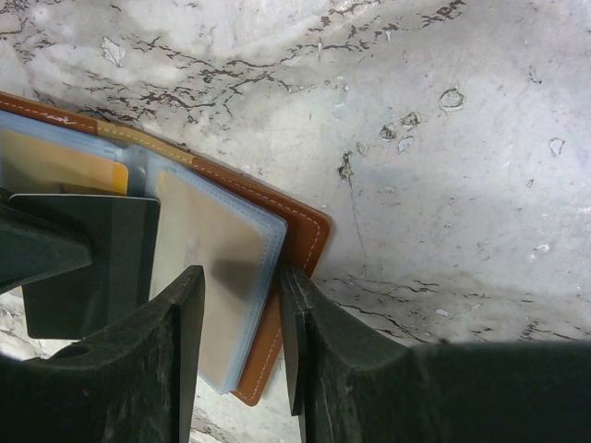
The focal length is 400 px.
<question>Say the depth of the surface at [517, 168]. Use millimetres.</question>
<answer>about 113 millimetres</answer>
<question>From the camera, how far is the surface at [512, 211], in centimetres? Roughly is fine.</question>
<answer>about 12 centimetres</answer>
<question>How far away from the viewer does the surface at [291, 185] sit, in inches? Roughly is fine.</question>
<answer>about 6 inches</answer>
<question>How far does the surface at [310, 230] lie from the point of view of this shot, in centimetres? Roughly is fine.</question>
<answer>about 14 centimetres</answer>
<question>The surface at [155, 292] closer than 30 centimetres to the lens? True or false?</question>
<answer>true</answer>
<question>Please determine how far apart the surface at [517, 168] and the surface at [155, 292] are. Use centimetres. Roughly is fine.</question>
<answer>about 15 centimetres</answer>
